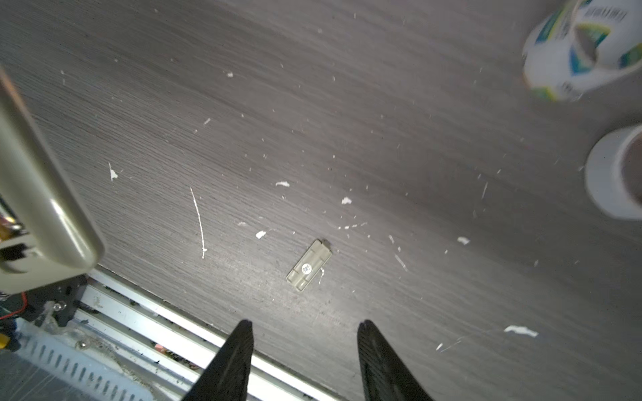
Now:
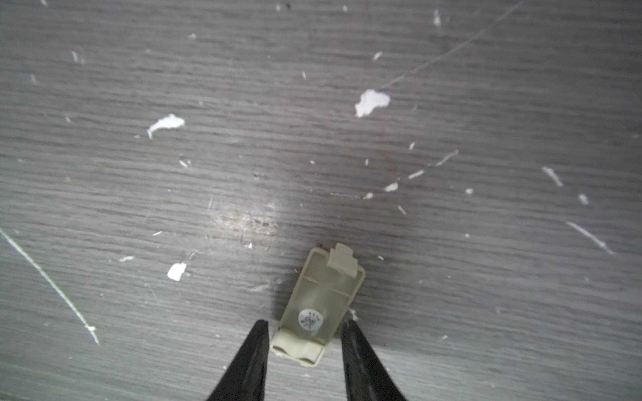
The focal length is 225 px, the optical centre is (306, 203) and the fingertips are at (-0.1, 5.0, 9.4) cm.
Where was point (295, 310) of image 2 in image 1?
[302, 263]
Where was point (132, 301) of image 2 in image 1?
[233, 242]
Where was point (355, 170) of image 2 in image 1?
[337, 219]
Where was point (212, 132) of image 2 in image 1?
[296, 192]
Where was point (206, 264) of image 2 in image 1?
[274, 235]
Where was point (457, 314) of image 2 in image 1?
[359, 281]
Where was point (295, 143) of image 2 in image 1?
[321, 204]
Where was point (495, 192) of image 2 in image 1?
[375, 239]
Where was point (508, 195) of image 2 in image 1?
[379, 241]
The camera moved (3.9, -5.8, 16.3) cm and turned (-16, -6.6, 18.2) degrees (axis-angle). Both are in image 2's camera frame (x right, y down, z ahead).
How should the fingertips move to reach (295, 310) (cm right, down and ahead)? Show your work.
Same point in image 1: (302, 263)
Lens distortion: small
With the camera's turn undone = (302, 263) rotated by (16, 6.6, -18.2) degrees = (336, 194)
Disparity in y = 194 − 310 = -116 px
Pixels from centre = 194 − 203 = -9 px
Depth = (focal length × move down − pixels from centre × move ahead) / disparity = (225 × (-5.8) − (-9) × 16.3) / (-116) = (-1305 − (-146.7)) / (-116) = -1158.3 / (-116) = 10.0 cm
Right of the camera ≈ -0.5 cm
Down from the camera ≈ 4.4 cm
Offset = (right, down, depth) − fingertips = (-0.5, 4.4, 10.0) − (-0.1, 5.0, 9.4) = (-0.4, -0.6, 0.6) cm
Would closing now pinch that exact spot? maybe
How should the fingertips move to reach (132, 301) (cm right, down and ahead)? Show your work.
Same point in image 1: (233, 242)
Lens distortion: small
With the camera's turn undone = (233, 242) rotated by (16, 6.6, -18.2) degrees = (267, 195)
Disparity in x = 267 − 132 = 135 px
Pixels from centre = 267 − 306 = -39 px
Depth = (focal length × move right − pixels from centre × move ahead) / disparity = (225 × 3.9 − (-39) × 16.3) / 135 = (877.5 − (-635.7)) / 135 = 1513.2 / 135 = 11.2 cm
Right of the camera ≈ -8.6 cm
Down from the camera ≈ 4.6 cm
Offset = (right, down, depth) − fingertips = (-8.6, 4.6, 11.2) − (-0.1, 5.0, 9.4) = (-8.5, -0.4, 1.8) cm
Would closing now pinch that exact spot? no
